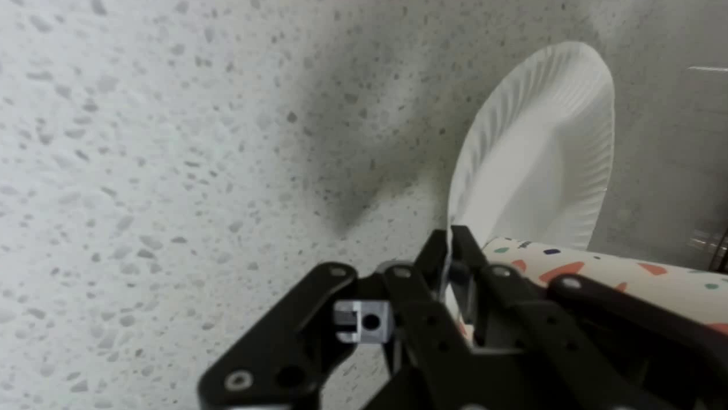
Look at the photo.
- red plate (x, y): Red plate not found.
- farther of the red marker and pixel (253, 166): Not visible.
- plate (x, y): (530, 153)
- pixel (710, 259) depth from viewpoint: 38.6 inches.
